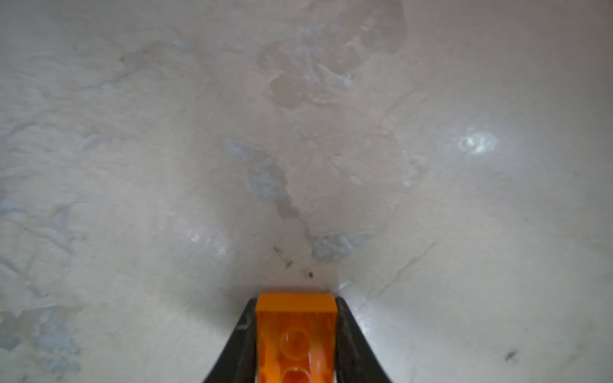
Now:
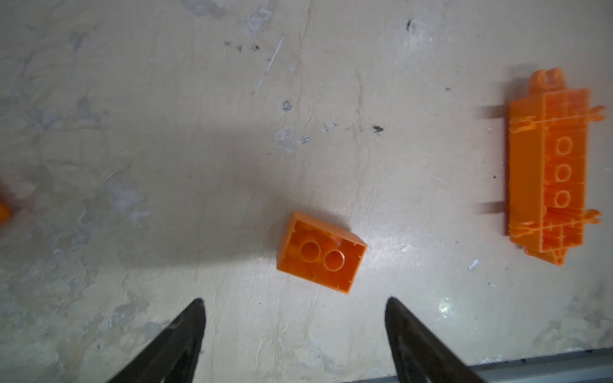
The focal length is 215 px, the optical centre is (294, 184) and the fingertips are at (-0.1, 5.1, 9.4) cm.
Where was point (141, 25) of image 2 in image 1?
[181, 167]
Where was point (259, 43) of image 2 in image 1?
[315, 272]
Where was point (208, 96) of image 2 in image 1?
[217, 294]
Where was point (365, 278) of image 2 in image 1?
out of view
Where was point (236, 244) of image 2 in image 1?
out of view
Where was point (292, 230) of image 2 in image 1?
out of view
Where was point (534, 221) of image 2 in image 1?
out of view
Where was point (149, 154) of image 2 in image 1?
[111, 311]
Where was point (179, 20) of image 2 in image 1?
[231, 189]
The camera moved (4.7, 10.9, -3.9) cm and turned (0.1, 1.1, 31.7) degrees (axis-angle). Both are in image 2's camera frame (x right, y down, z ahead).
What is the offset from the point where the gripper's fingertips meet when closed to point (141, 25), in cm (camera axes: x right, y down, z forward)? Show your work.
Same point in image 1: (181, 167)
Lens distortion: small
Corrected for the turn = (181, 167) rotated by (-0.1, -1.1, -31.7) degrees = (184, 231)
Disparity in y = 231 - 25 = 206 px
Pixels from centre = 231 - 184 = 47 px
Depth = (focal length * move down - pixels from centre * move ahead) / disparity = (215 * 10.9 - 47 * (-3.9)) / 206 = (2343.5 - (-183.3)) / 206 = 2526.8 / 206 = 12.3 cm
Right of the camera: about -8.8 cm
Down from the camera: about -8.6 cm
Offset = (right, down, depth) - fingertips = (-8.8, -8.6, 12.3) - (-0.1, 5.1, 9.4) = (-8.7, -13.7, 2.9) cm
Between the fingers? no
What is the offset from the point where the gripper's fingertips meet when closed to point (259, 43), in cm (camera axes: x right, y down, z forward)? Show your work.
Same point in image 1: (315, 272)
Lens distortion: small
Corrected for the turn = (315, 272) rotated by (-0.1, -1.1, -31.7) degrees = (354, 249)
Disparity in y = 249 - 43 = 206 px
Pixels from centre = 249 - 184 = 65 px
Depth = (focal length * move down - pixels from centre * move ahead) / disparity = (215 * 10.9 - 65 * (-3.9)) / 206 = (2343.5 - (-253.5)) / 206 = 2597 / 206 = 12.6 cm
Right of the camera: about -2.0 cm
Down from the camera: about -7.7 cm
Offset = (right, down, depth) - fingertips = (-2.0, -7.7, 12.6) - (-0.1, 5.1, 9.4) = (-1.9, -12.8, 3.2) cm
Between the fingers? no
